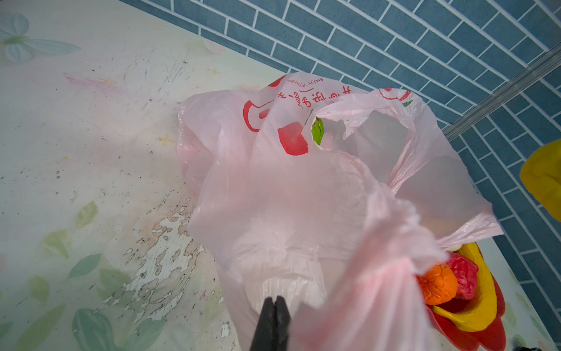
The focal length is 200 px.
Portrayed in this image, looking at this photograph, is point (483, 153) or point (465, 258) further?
point (483, 153)

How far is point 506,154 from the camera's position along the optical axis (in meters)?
0.632

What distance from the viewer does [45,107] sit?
0.850 feet

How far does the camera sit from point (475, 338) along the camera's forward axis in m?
0.286

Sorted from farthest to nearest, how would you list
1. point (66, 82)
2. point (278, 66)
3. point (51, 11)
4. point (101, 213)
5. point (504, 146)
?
1. point (504, 146)
2. point (278, 66)
3. point (51, 11)
4. point (66, 82)
5. point (101, 213)

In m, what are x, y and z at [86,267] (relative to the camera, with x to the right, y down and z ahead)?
(-0.188, 0.074, 0.197)

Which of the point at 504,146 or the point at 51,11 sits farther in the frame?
the point at 504,146

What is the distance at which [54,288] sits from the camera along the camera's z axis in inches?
7.13

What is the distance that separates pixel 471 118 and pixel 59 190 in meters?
1.126

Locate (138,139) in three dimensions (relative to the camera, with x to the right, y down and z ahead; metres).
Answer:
(-0.197, -0.066, 0.286)

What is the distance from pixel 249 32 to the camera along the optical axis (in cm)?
51.3

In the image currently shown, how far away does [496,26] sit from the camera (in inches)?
20.29

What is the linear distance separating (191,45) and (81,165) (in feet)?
1.159

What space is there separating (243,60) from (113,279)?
1.653 feet

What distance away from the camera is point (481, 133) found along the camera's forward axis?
707mm

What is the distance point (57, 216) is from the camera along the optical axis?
20.8 centimetres

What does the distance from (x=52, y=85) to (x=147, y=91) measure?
0.373 ft

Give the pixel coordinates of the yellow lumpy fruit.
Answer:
[544, 179]
